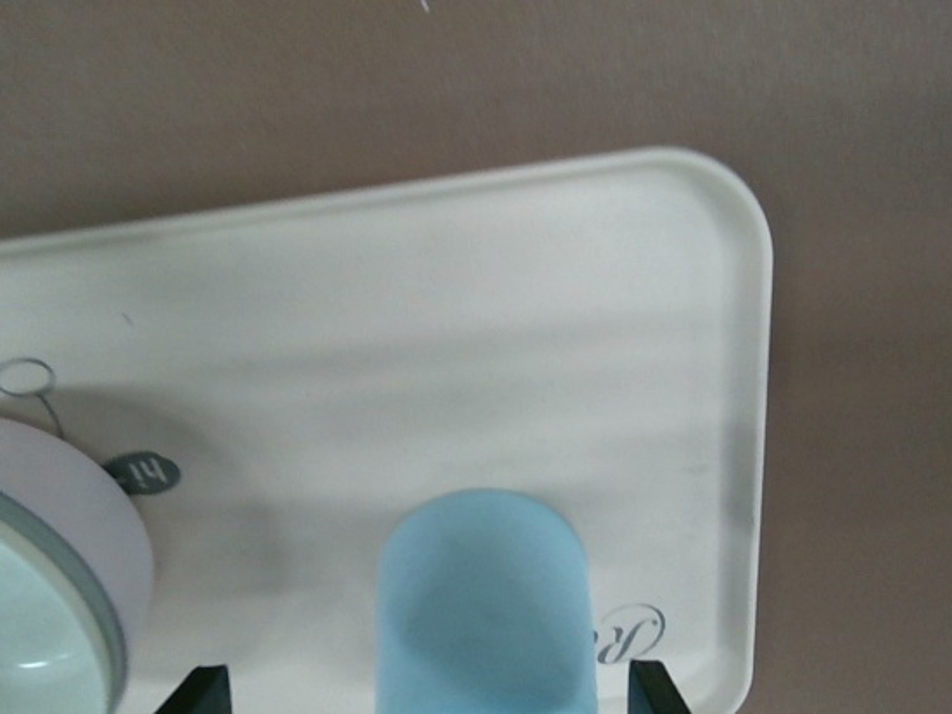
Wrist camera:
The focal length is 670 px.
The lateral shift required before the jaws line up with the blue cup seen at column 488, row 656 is 1.3 centimetres to the right.
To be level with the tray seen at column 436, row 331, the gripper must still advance 4.4 centimetres.
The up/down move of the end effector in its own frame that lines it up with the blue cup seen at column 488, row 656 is 0.5 centimetres up.
